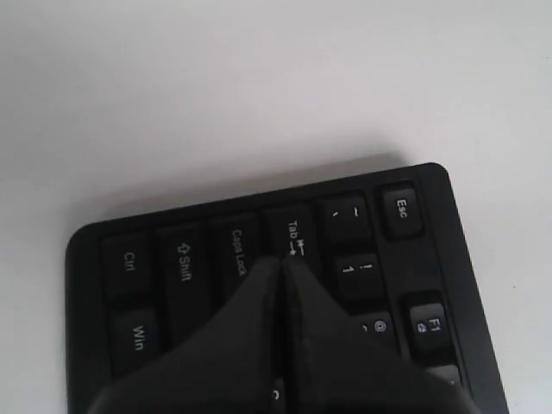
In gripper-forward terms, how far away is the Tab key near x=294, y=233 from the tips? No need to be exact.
3cm

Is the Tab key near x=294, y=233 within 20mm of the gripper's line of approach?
Yes

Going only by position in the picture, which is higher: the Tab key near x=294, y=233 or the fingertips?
The Tab key near x=294, y=233

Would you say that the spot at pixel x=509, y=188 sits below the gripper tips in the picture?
No

